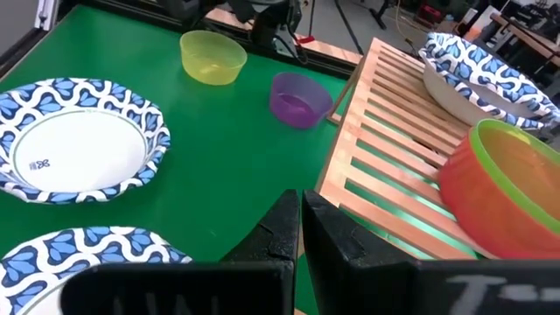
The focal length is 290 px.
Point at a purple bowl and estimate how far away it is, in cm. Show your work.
Location: (300, 99)
Edge pixels: (272, 88), (325, 114)
Size in the image = √((325 - 272)² + (114 - 88)²) = 59 px
True size ≈ 11.0 cm
Depth = focal length × true size / size in the image = 290 × 11.0 / 59 = 54.1 cm
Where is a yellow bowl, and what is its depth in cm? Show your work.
Location: (214, 68)
Edge pixels: (180, 42), (239, 72)
Size in the image = √((239 - 180)² + (72 - 42)²) = 66 px
True size ≈ 11.4 cm
Depth = focal length × true size / size in the image = 290 × 11.4 / 66 = 50.1 cm
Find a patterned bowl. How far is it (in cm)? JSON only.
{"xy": [84, 131], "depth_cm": 34.8}
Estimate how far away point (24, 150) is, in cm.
30.6
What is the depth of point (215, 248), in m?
0.315
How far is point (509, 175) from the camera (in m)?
0.258
